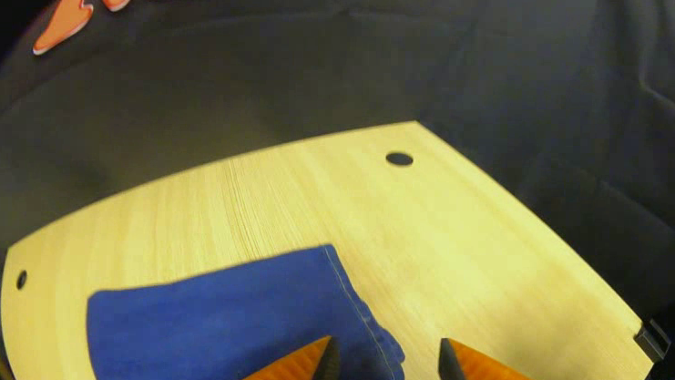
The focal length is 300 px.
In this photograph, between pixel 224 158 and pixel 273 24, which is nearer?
pixel 273 24

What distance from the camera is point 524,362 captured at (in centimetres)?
23.4

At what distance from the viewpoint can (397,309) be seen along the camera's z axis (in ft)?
1.03

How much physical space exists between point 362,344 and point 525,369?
20.4 cm

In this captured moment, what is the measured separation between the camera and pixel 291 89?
542mm

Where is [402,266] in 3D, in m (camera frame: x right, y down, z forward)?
(0.086, 0.117, 0.372)

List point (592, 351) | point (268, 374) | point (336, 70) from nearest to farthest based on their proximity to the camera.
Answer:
point (268, 374)
point (592, 351)
point (336, 70)

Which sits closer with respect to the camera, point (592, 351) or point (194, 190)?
point (592, 351)

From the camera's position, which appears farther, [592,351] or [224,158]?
[224,158]

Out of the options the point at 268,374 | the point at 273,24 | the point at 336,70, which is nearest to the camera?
the point at 268,374

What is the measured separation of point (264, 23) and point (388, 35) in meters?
0.24

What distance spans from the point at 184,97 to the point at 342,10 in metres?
0.32

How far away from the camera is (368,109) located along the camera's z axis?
0.66 m

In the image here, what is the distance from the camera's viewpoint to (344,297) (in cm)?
32.1

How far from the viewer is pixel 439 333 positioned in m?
0.28

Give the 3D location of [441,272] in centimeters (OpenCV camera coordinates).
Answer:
(13.9, 12.7, 36.1)

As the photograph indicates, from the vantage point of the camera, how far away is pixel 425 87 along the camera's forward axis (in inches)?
25.82

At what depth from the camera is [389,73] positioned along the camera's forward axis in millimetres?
586

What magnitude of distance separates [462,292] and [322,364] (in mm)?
285

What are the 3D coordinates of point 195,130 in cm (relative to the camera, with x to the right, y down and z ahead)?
(-28.1, -13.7, 51.5)

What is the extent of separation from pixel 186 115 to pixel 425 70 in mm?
520

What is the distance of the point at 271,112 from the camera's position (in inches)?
22.22

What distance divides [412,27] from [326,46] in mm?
181
